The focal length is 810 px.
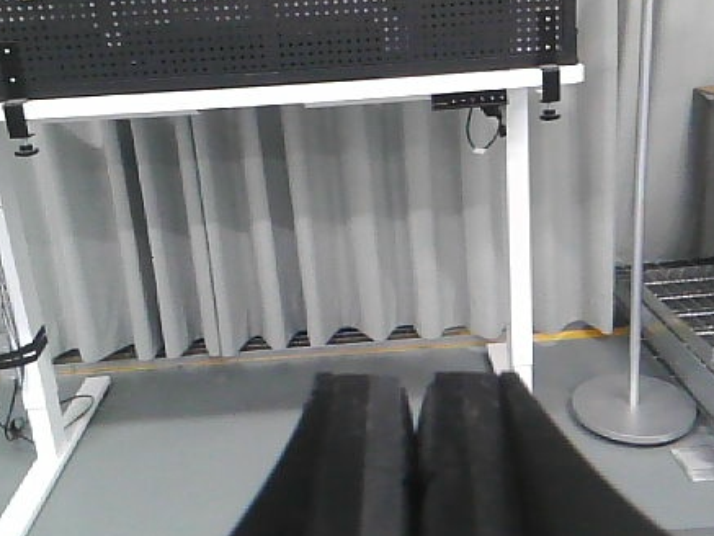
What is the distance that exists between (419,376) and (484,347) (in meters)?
0.246

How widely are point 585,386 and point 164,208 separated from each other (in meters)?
1.153

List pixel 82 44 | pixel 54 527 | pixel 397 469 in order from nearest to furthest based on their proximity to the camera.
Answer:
pixel 397 469, pixel 82 44, pixel 54 527

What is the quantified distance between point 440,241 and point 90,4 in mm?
1144

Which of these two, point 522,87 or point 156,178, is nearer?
point 522,87

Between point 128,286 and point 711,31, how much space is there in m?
1.697

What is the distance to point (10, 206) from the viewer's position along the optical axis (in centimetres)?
168.8

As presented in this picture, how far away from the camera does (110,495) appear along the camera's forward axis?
1.773 m

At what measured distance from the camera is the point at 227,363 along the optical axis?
226.9cm

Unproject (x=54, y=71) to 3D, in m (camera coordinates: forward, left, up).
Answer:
(1.330, 0.484, 0.318)

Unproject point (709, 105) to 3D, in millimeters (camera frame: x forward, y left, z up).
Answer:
(2166, -976, 450)

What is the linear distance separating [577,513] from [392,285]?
215.8 cm

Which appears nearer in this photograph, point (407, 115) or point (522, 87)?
point (522, 87)

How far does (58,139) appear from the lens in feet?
6.818

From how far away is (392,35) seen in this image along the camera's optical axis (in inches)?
51.66

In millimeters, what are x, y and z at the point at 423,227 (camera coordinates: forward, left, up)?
(2143, -178, 106)

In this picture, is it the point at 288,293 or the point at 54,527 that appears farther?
the point at 288,293

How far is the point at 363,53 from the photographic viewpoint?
4.336 feet

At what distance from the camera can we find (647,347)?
7.045ft

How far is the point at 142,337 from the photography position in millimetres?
2257

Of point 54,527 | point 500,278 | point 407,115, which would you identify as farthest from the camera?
point 500,278

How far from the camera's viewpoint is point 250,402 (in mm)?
2066

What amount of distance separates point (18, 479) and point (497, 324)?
47.66 inches
